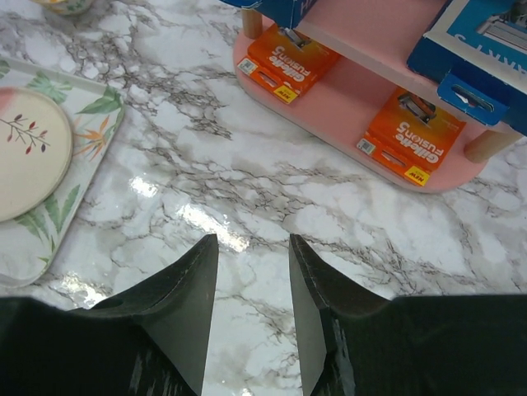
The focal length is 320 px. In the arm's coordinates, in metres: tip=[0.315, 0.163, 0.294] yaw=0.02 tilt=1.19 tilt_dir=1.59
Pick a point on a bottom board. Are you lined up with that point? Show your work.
Bottom board: at (338, 110)
Spot straight below the gripper: (264, 284)
Error right in the picture ≈ 0.106 m
Error up in the picture ≈ 0.230 m
Picture right, in the arm's axes = (cos(yaw), sin(yaw)) = (cos(0.02), sin(0.02)) = (1.000, 0.020)
Picture up, in the arm's axes = (-sin(yaw), cos(yaw)) = (-0.020, 1.000)
Move = error right · picture right + error up · picture up = 0.106 · (1.000, 0.020) + 0.230 · (-0.020, 1.000) = (0.101, 0.232) m
Target = tip + move = (0.315, 0.163) + (0.101, 0.232) = (0.416, 0.395) m
Length of the move = √(0.101² + 0.232²) = 0.253 m
Lined up (within 0.02 m)? 0.253 ≥ 0.02, so no
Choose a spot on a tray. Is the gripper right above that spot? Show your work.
Tray: at (31, 237)
Spot straight below the gripper: (264, 284)
Error right in the picture ≈ -0.313 m
Error up in the picture ≈ 0.064 m
Picture right, in the arm's axes = (cos(yaw), sin(yaw)) = (cos(0.02), sin(0.02)) = (1.000, 0.020)
Picture up, in the arm's axes = (-sin(yaw), cos(yaw)) = (-0.020, 1.000)
Move = error right · picture right + error up · picture up = -0.313 · (1.000, 0.020) + 0.064 · (-0.020, 1.000) = (-0.314, 0.058) m
Target = tip + move = (0.315, 0.163) + (-0.314, 0.058) = (0.001, 0.221) m
Length of the move = √((-0.314)² + 0.058²) = 0.319 m
Lined up (within 0.02 m)? 0.319 ≥ 0.02, so no
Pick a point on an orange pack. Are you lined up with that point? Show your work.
Orange pack: at (284, 61)
Spot straight below the gripper: (264, 284)
Error right in the picture ≈ 0.032 m
Error up in the picture ≈ 0.293 m
Picture right, in the arm's axes = (cos(yaw), sin(yaw)) = (cos(0.02), sin(0.02)) = (1.000, 0.020)
Picture up, in the arm's axes = (-sin(yaw), cos(yaw)) = (-0.020, 1.000)
Move = error right · picture right + error up · picture up = 0.032 · (1.000, 0.020) + 0.293 · (-0.020, 1.000) = (0.026, 0.294) m
Target = tip + move = (0.315, 0.163) + (0.026, 0.294) = (0.341, 0.457) m
Length of the move = √(0.026² + 0.294²) = 0.295 m
Lined up (within 0.02 m)? 0.295 ≥ 0.02, so no
